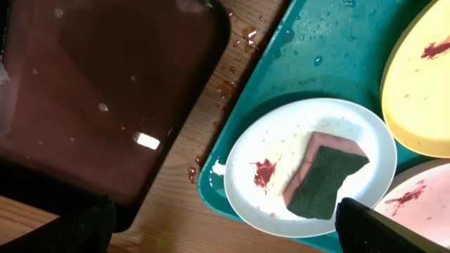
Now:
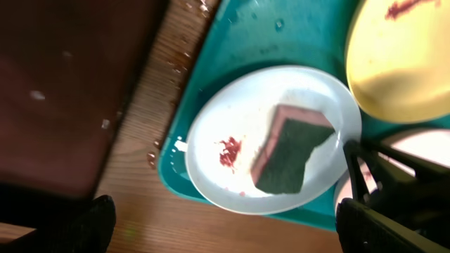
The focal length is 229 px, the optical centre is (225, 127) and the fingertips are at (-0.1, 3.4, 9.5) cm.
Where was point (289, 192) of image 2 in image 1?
[320, 218]
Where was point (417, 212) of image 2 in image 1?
out of view
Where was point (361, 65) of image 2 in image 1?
[397, 99]
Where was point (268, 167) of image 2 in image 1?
[301, 191]
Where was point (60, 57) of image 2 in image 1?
[128, 80]
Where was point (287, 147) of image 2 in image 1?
[320, 172]
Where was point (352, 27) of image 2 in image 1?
[389, 63]
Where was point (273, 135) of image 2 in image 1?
[307, 161]
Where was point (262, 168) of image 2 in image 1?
[295, 191]
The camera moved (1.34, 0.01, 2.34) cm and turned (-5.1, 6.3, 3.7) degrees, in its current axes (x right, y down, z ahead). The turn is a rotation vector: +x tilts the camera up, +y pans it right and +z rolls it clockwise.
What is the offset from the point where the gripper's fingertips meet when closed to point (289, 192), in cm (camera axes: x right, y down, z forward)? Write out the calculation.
Same point in image 1: (320, 218)
Lens distortion: small
With the camera's turn undone = (320, 218) rotated by (5.1, -6.3, -3.7) degrees = (294, 187)
Disparity in x = 294 - 289 = 5 px, too small to triangulate
Depth by eye ≈ 25.6 cm
Right of the camera = (x - centre x) * depth / focal length = (289 - 225) * 25.6 / 229 = 7.2 cm
Down from the camera = (y - centre y) * depth / focal length = (192 - 127) * 25.6 / 229 = 7.3 cm
From the fingertips = (right, down, depth) - fingertips = (7.2, 7.3, 25.6) - (-0.1, 3.4, 9.5) = (7.3, 3.9, 16.1) cm
Between the fingers? no
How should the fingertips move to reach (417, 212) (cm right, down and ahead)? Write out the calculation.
Same point in image 1: out of view, so can't triangulate
Depth by eye ≈ 17.4 cm
Right of the camera ≈ 14.8 cm
Down from the camera ≈ 6.6 cm
From the fingertips = (right, down, depth) - fingertips = (14.8, 6.6, 17.4) - (-0.1, 3.4, 9.5) = (14.9, 3.2, 7.9) cm
Between the fingers? no
